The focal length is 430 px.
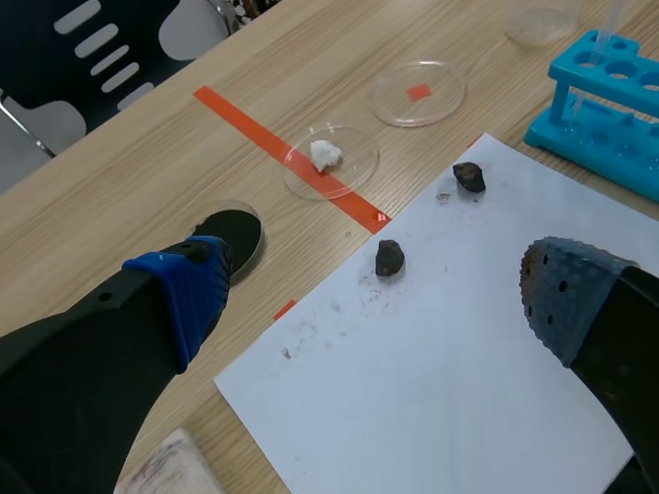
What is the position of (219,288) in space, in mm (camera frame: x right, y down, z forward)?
(-28, 10, 109)

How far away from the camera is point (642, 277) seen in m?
0.08

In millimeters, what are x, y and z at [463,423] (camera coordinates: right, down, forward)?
(79, 105, 248)

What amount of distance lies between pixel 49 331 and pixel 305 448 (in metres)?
0.23

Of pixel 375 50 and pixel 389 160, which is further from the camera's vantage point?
pixel 375 50

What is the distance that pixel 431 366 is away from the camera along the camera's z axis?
0.891 feet

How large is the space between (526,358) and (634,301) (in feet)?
0.66

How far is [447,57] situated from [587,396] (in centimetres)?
34.7

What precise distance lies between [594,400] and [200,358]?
0.855 ft

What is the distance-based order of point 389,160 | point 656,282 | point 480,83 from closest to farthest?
point 656,282
point 389,160
point 480,83

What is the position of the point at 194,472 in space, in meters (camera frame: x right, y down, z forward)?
(-0.082, 0.137, 0.256)

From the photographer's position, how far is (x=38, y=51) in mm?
895

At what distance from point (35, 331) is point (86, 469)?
26mm

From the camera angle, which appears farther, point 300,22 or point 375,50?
point 300,22

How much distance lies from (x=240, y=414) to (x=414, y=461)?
0.12m

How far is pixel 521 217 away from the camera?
0.32 m

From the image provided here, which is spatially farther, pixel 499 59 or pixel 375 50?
pixel 375 50

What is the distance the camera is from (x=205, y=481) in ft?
0.83

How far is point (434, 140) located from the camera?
1.248 feet

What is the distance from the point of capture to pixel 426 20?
48.5 cm

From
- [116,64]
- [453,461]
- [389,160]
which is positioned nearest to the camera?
[453,461]

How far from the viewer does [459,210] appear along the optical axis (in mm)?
332

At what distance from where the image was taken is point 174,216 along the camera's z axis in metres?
0.41
